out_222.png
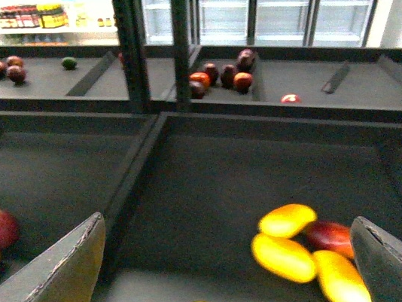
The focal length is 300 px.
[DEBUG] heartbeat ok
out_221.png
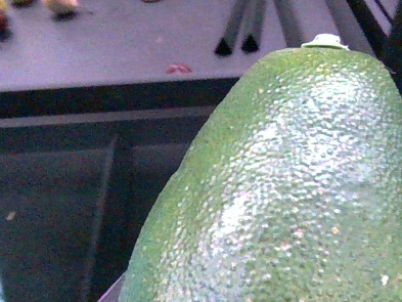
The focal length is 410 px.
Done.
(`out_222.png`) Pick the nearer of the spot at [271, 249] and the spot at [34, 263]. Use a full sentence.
Checking the spot at [271, 249] against the spot at [34, 263], the one with less depth is the spot at [34, 263].
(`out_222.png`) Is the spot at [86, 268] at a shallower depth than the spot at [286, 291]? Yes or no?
Yes.
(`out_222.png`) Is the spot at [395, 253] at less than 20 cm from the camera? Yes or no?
Yes.
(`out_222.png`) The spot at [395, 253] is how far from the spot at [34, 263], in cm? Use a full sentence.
Measured point to point, the spot at [34, 263] and the spot at [395, 253] are 9 cm apart.
